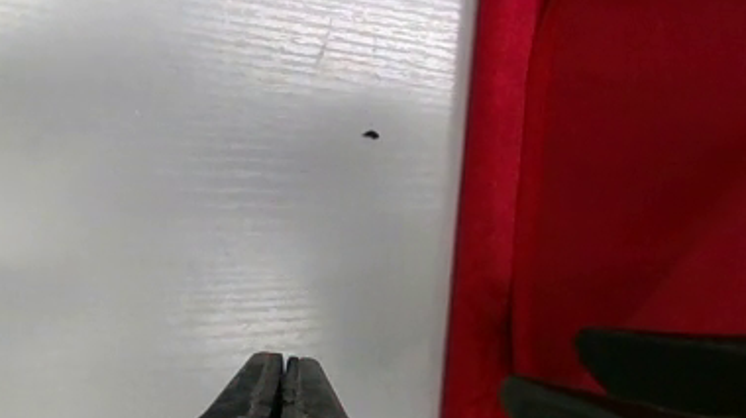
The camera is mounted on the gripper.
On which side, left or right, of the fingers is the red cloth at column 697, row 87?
right
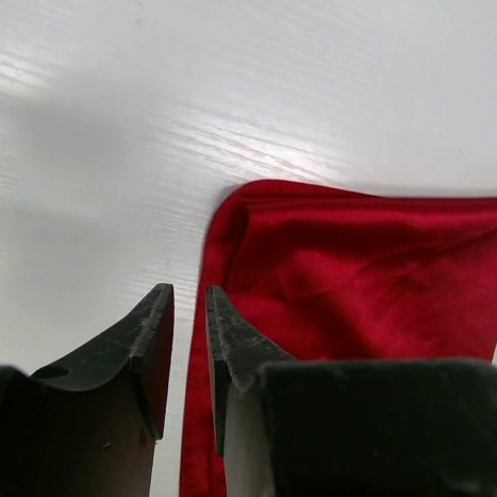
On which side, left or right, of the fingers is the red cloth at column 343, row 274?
right
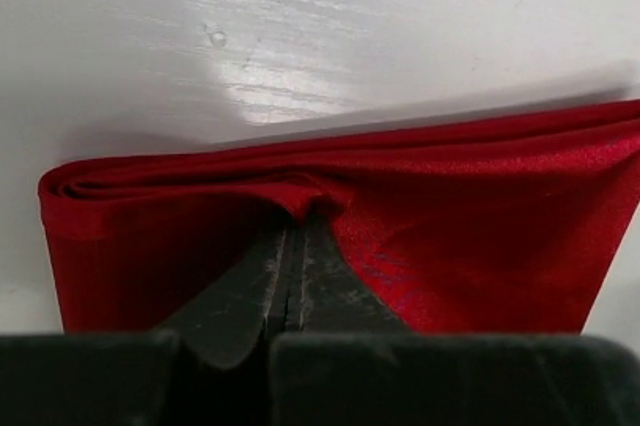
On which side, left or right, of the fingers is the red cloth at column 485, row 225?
right
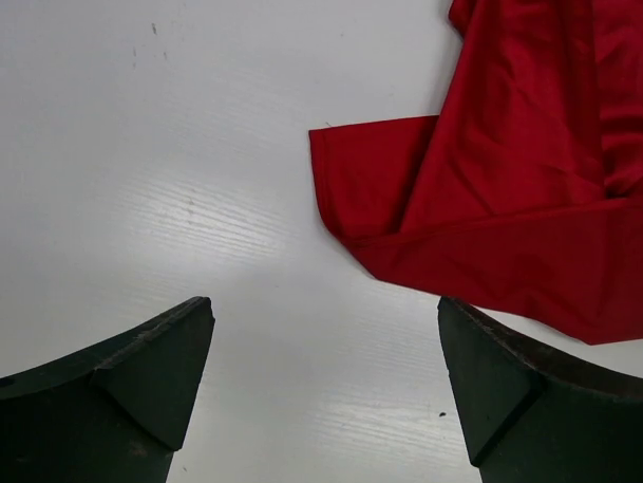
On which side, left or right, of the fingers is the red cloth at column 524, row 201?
right
